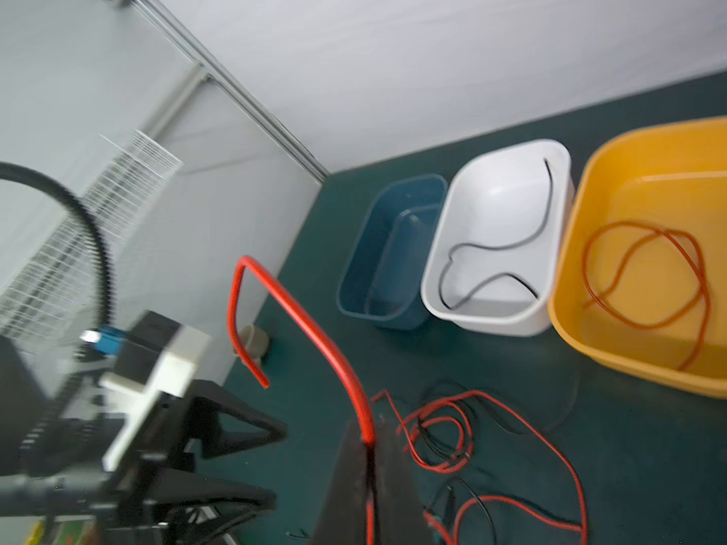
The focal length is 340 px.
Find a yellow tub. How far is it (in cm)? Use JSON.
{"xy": [721, 178], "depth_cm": 35.4}
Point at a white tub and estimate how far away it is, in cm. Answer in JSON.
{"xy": [494, 211], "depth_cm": 52.5}
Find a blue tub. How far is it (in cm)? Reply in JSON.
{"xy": [378, 289], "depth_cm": 59.9}
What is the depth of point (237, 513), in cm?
23.4
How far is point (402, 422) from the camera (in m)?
0.428
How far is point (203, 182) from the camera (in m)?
0.791
